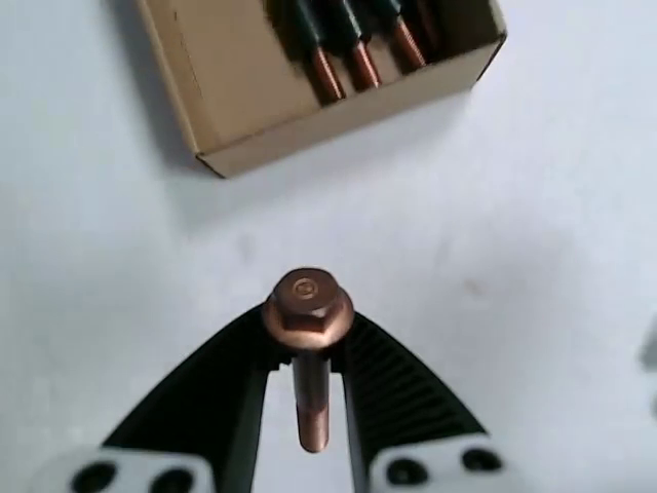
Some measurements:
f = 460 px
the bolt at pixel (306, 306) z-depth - 11.5cm
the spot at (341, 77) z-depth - 25.9cm
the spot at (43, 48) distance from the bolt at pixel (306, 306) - 26.1cm
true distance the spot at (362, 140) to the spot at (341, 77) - 3.7cm
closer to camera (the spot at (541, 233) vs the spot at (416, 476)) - The spot at (416, 476)
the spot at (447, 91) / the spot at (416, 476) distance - 21.4cm
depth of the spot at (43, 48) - 27.2cm
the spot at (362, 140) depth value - 25.9cm
